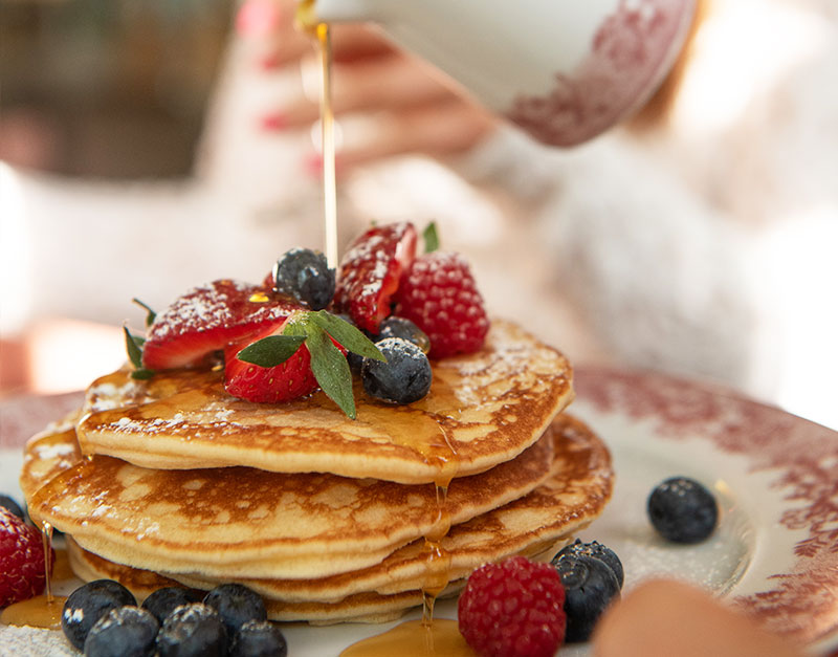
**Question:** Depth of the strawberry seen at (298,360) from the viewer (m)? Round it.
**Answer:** 0.26

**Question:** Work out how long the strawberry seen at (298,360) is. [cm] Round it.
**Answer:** 3

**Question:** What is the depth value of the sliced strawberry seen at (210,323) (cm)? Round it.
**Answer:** 27

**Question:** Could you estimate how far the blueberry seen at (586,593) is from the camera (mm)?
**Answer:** 247

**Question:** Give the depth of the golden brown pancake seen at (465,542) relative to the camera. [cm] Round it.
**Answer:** 26

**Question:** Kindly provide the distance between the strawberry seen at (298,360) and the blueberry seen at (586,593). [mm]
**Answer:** 73

